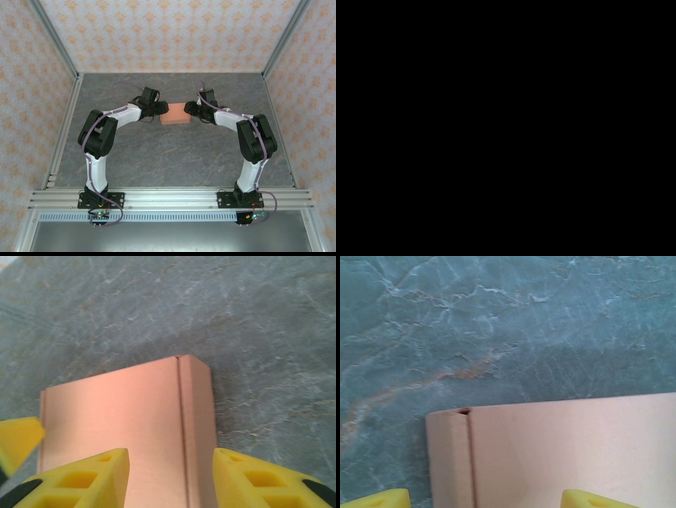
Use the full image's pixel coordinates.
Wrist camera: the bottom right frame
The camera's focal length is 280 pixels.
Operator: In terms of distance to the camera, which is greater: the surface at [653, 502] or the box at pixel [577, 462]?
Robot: the surface at [653, 502]
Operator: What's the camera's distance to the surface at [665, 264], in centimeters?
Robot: 25.3 centimeters
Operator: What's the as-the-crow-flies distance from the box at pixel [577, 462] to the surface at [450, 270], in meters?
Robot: 0.114 meters
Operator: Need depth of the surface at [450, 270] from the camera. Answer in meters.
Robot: 0.148 meters
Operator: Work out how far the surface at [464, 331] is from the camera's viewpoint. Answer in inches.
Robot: 5.8 inches
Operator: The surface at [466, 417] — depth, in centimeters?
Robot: 9.6 centimeters
